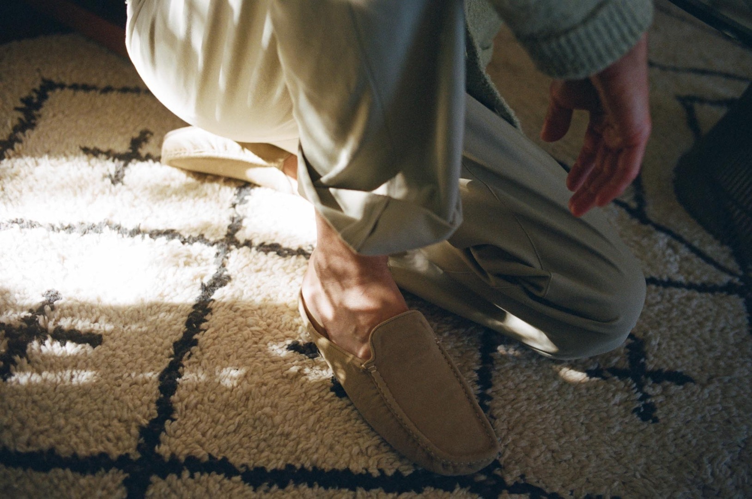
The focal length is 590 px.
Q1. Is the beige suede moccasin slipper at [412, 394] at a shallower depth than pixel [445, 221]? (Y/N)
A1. N.

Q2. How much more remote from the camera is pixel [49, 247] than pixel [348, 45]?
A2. Approximately 24.2 cm.

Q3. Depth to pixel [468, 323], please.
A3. Approximately 68.1 cm.

